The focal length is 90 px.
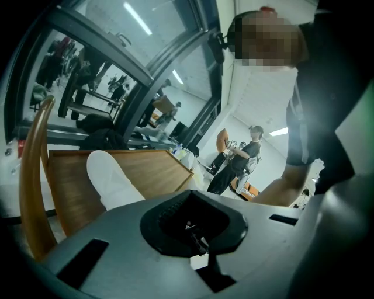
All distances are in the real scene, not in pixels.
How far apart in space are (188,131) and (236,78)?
179.1cm

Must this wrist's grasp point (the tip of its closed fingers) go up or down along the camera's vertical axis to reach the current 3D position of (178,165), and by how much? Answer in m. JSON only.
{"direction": "down", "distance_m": 0.065}

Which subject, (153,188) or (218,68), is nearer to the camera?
(153,188)

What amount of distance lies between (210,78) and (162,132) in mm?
1547

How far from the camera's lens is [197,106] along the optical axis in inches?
82.26

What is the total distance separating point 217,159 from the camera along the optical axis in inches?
134.38

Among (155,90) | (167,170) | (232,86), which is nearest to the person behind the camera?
(167,170)

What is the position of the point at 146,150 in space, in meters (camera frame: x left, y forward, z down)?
(0.239, 0.480, 0.016)

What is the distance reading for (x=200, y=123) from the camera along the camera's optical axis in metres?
2.257

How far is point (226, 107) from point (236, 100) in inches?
17.57

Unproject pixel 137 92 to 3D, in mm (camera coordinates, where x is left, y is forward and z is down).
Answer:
(447, 635, -495)

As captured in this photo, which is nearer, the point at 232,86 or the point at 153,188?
the point at 153,188

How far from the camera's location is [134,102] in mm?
642

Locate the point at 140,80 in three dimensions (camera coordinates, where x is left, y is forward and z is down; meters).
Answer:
(0.355, 0.516, -0.510)

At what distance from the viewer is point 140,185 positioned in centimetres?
27.9

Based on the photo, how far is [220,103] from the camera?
2331mm

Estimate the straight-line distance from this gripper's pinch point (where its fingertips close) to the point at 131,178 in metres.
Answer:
0.272

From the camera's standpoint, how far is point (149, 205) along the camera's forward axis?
0.064 meters

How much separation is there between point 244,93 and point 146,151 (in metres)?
3.159

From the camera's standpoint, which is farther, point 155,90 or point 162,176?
point 155,90

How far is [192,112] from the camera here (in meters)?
2.105

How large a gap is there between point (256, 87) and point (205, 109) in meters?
1.527

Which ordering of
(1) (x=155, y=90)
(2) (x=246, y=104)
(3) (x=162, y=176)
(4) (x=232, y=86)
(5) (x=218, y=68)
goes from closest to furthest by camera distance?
(3) (x=162, y=176) < (1) (x=155, y=90) < (5) (x=218, y=68) < (4) (x=232, y=86) < (2) (x=246, y=104)

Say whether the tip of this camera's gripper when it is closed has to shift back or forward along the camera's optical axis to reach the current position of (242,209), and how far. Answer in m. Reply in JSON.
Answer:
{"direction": "back", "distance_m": 0.053}

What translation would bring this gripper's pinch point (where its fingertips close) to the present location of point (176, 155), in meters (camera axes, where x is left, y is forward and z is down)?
(0.217, 1.517, 0.084)

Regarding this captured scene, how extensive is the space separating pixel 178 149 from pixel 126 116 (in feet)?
3.525

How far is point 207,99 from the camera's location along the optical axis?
2145 mm
